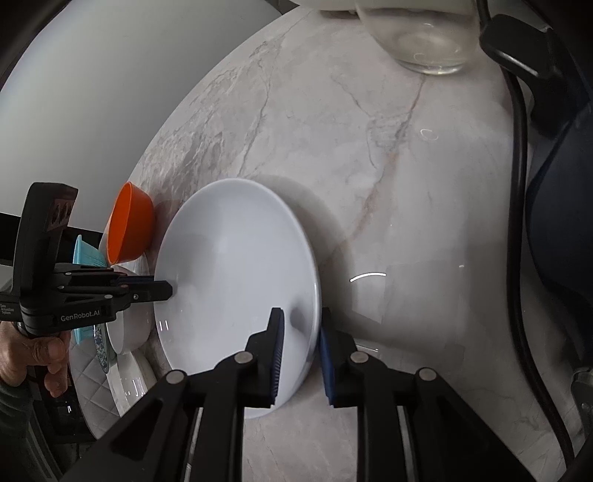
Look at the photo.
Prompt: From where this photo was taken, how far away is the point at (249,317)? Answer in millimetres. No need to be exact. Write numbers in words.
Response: one hundred forty-nine millimetres

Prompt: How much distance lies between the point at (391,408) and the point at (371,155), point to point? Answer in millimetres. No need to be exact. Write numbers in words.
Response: one hundred thirty millimetres

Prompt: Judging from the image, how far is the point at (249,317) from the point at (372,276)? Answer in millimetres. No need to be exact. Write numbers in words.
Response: eighty-six millimetres

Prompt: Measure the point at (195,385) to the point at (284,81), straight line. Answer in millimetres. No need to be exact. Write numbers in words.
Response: two hundred thirty-six millimetres

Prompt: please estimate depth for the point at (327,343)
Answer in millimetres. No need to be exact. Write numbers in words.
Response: eighty-nine millimetres

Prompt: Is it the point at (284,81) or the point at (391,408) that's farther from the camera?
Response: the point at (284,81)

